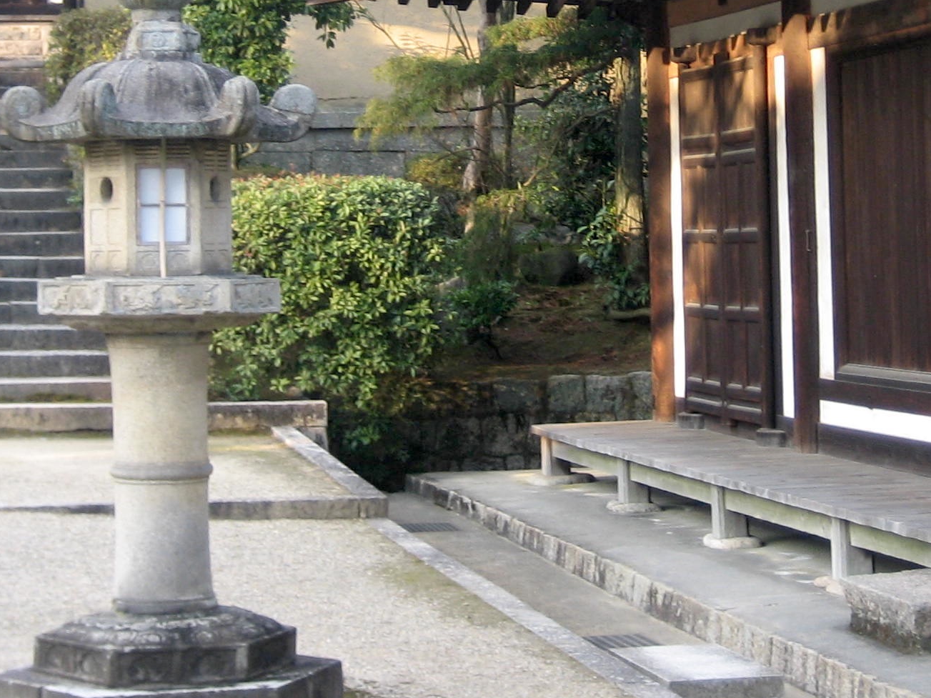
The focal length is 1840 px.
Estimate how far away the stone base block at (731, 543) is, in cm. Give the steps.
Edge pixels: (701, 541), (761, 544)
Physical span ≈ 31.0 cm
Span in the image = √((761 - 701)² + (544 - 541)²) = 60 px
Distance from the camera = focal length × physical span / span in the image = 1840 × 31.0 / 60 = 950.7 cm
